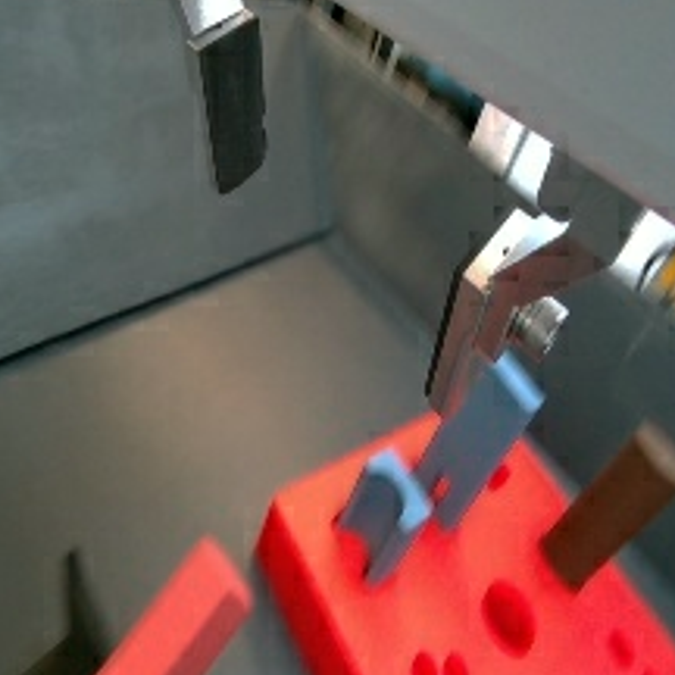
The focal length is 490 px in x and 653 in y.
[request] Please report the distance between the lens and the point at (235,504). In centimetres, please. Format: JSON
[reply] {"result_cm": 35.1}
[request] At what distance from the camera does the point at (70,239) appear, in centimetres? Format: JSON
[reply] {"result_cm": 38.0}
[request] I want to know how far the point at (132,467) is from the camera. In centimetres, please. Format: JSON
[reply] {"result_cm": 33.7}
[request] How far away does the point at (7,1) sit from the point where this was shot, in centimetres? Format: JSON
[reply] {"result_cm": 36.1}
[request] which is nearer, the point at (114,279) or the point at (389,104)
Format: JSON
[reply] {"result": "point at (114,279)"}
